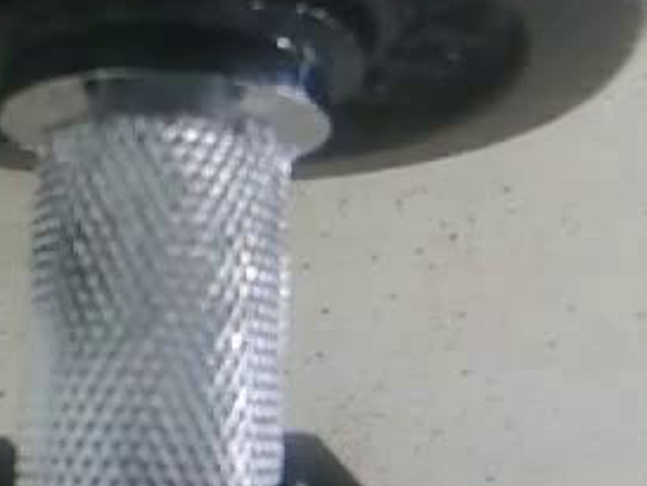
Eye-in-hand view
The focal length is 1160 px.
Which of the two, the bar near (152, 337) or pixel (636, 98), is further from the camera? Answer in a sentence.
Pixel (636, 98), it's more distant.

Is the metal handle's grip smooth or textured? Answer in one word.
Textured

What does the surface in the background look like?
It is a pale, off-white surface with small dark speckles.

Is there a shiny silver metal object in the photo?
Yes, there is.

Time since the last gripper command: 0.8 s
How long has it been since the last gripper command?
It has been 0.8 s since the last gripper command.

